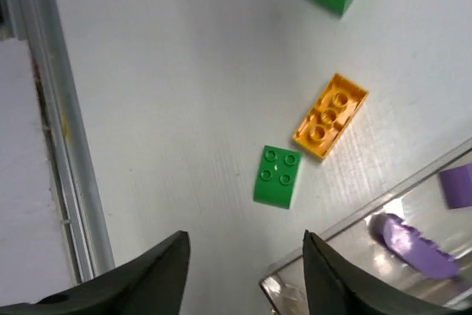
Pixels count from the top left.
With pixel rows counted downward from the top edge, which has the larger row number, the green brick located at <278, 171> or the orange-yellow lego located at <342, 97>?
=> The green brick.
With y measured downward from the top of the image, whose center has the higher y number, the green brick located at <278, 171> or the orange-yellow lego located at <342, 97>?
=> The green brick.
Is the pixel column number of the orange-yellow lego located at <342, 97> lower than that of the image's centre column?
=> No.
